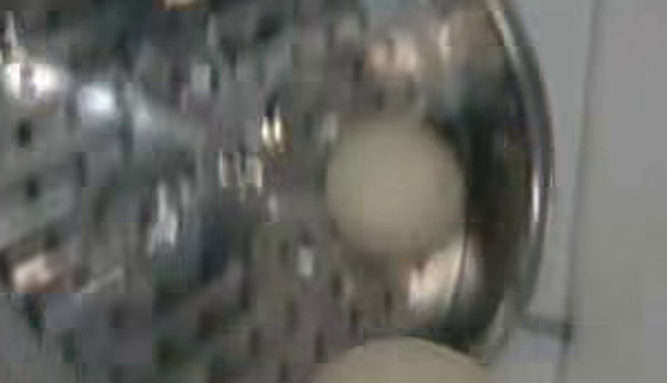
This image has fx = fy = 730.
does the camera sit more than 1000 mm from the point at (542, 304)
nope
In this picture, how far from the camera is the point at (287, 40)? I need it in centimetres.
approx. 40.7 cm
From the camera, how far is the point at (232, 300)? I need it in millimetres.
approx. 368 mm
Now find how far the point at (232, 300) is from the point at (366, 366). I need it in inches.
approx. 6.5 in
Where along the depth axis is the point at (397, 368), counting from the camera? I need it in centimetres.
approx. 21.2 cm
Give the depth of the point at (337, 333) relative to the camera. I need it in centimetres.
approx. 38.4 cm
